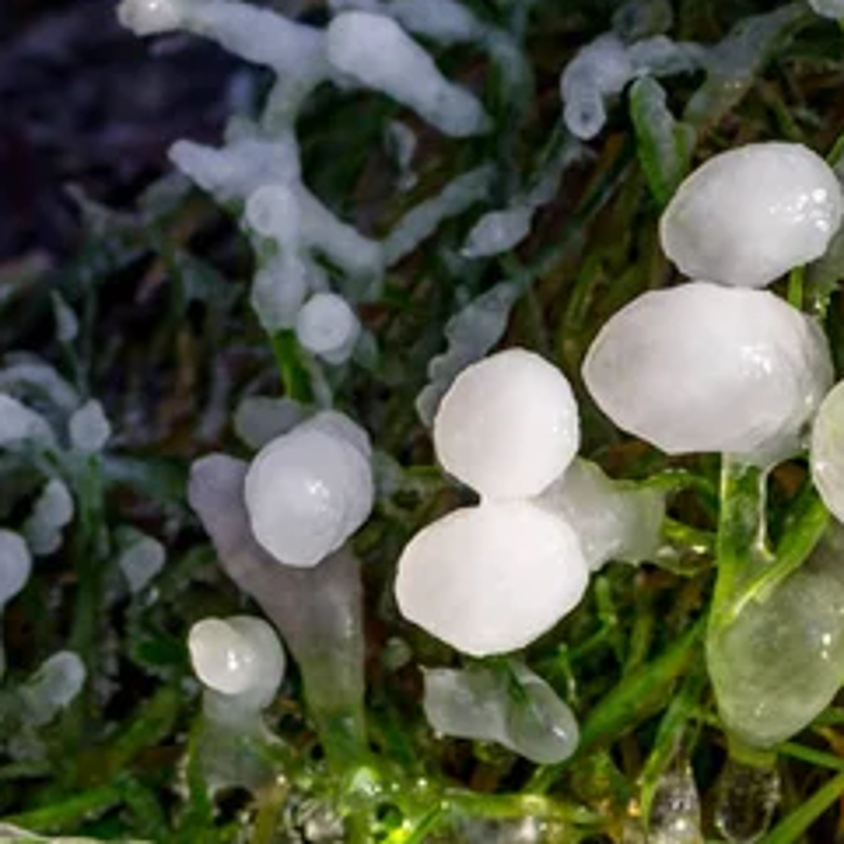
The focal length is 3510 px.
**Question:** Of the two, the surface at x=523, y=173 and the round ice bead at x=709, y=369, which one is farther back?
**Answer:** The surface at x=523, y=173

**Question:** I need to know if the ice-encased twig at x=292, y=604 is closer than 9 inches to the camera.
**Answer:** No

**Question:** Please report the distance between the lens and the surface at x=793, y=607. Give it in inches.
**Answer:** 10.8 inches

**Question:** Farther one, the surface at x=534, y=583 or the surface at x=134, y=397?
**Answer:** The surface at x=134, y=397

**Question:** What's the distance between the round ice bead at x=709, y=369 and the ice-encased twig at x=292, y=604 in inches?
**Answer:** 1.9 inches

